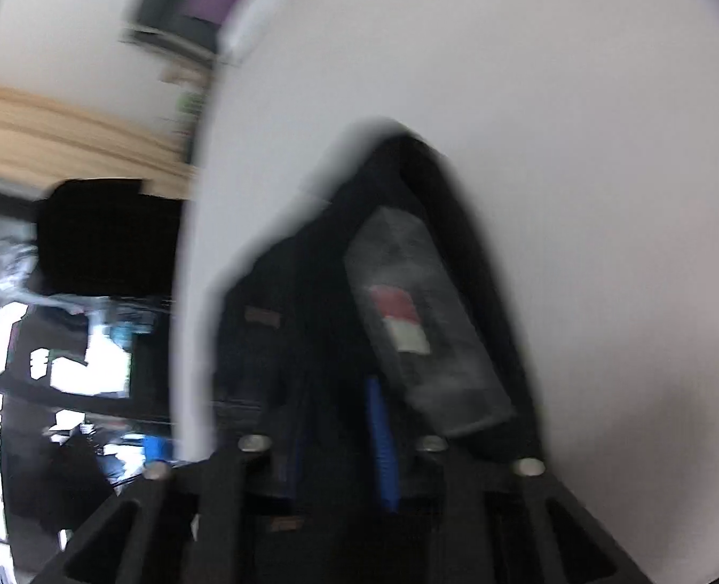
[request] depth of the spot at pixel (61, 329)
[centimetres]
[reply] 163.5
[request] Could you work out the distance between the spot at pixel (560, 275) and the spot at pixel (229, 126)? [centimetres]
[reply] 69.1
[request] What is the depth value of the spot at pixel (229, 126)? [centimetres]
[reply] 59.9
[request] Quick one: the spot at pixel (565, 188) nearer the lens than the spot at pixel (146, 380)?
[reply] yep
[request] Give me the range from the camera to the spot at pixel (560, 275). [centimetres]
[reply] 11.5
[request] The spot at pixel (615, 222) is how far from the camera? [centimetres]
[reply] 10.0
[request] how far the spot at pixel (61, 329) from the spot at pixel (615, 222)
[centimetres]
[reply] 272.0
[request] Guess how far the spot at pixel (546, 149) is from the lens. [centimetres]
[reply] 12.8
